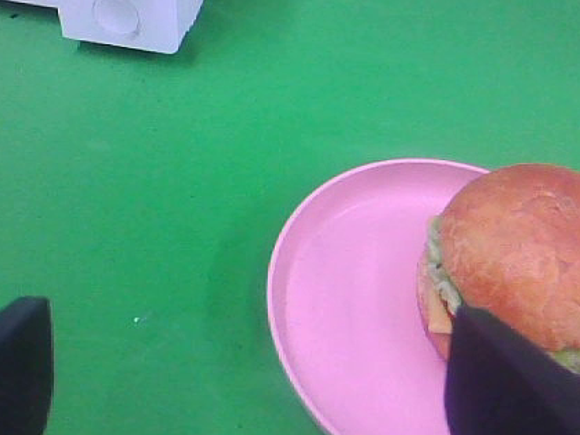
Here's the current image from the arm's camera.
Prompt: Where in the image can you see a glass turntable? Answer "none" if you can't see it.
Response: none

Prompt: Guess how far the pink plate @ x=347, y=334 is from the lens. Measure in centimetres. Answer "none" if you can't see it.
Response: 38.5 cm

